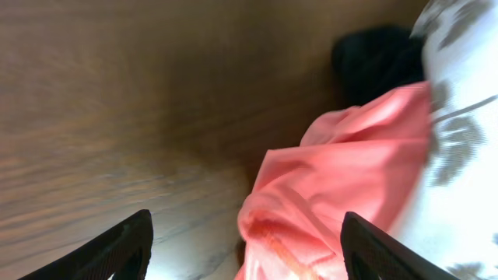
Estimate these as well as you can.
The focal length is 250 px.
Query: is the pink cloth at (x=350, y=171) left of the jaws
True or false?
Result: false
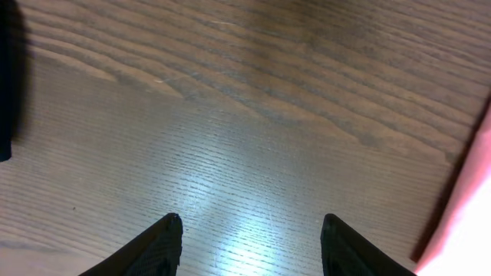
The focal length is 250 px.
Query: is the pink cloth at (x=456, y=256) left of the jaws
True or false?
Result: false
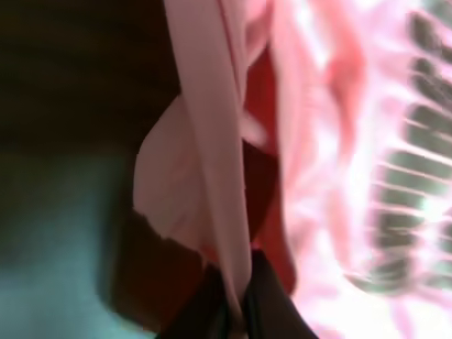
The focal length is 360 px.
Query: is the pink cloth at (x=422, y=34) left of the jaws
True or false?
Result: false
